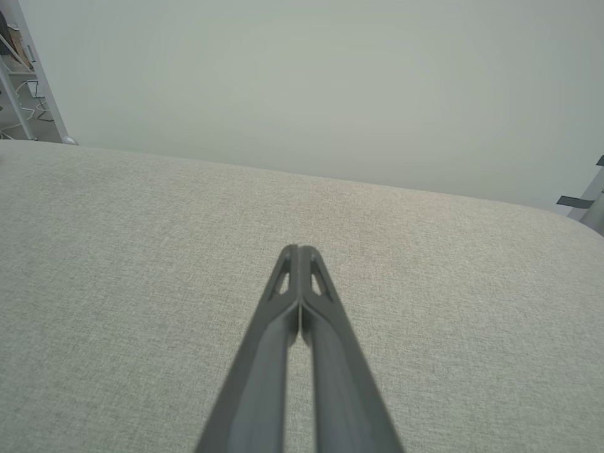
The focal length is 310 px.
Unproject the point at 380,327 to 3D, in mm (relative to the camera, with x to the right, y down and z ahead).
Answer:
(64, 81, 250)

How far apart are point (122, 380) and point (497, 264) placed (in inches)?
14.04

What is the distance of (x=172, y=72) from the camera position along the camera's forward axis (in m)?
0.606

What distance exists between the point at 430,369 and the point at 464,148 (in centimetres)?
49.4

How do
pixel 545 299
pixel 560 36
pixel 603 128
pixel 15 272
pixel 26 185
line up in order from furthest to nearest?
pixel 603 128 → pixel 560 36 → pixel 26 185 → pixel 545 299 → pixel 15 272

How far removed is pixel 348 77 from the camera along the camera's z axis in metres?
0.554

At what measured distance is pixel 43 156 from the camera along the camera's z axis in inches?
17.12

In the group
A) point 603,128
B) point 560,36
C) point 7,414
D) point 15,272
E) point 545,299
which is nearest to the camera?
point 7,414

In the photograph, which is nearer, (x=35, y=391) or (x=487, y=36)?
(x=35, y=391)

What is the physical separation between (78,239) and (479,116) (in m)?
0.634

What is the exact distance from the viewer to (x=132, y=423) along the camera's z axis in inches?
7.25

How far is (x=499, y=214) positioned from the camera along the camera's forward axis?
0.418m

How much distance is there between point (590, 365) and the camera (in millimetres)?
248

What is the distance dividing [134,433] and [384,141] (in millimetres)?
586

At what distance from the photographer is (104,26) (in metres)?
0.572

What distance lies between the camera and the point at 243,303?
0.833 feet

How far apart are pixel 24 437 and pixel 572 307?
1.465ft

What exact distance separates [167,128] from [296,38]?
0.352 metres

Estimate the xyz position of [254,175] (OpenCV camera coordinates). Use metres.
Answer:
(-0.068, -0.073, 0.442)

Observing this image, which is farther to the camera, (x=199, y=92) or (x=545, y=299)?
(x=199, y=92)

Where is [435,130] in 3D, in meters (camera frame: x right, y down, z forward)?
(0.249, -0.179, 0.583)

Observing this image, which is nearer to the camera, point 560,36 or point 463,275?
point 463,275

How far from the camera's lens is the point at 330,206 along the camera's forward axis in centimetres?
38.7
